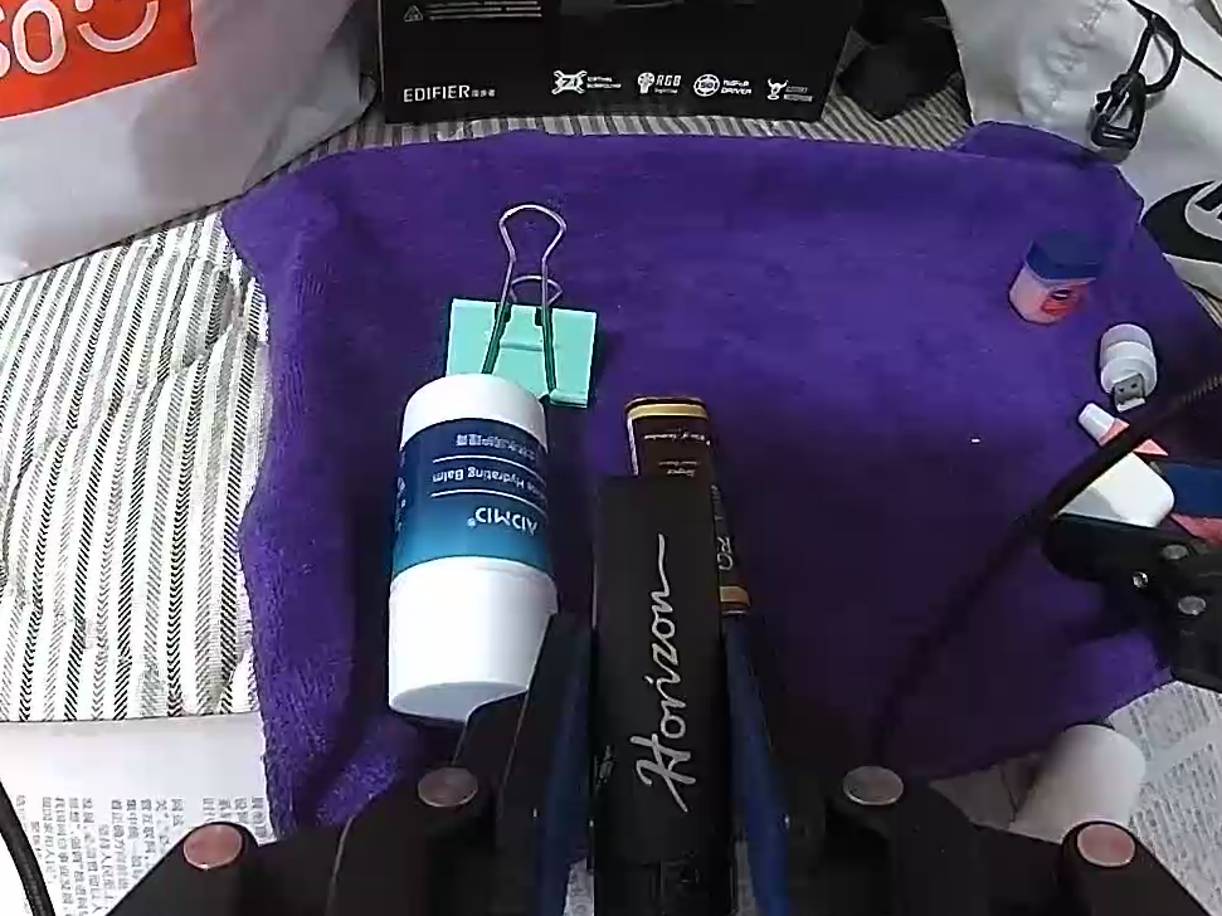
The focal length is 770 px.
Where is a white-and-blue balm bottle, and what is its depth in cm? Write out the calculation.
Location: (473, 539)
Edge pixels: (394, 543), (551, 555)
Size in the image = sqrt((551 - 394)^2 + (555 - 543)^2) = 157 px
Physical size: about 3.3 cm
Depth = focal length * physical size / size in the image = 770 * 3.3 / 157 = 16.2 cm
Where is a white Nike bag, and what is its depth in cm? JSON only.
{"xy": [1197, 73], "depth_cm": 25.4}
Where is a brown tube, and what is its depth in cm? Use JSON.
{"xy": [675, 438], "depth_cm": 20.6}
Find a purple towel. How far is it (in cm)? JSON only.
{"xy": [794, 274], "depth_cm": 26.9}
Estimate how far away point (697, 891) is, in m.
0.094
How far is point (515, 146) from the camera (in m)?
0.240
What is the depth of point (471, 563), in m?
0.149
